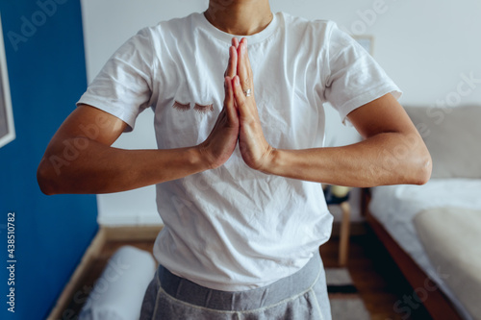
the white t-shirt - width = 0.55 metres
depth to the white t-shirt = 1.31 metres
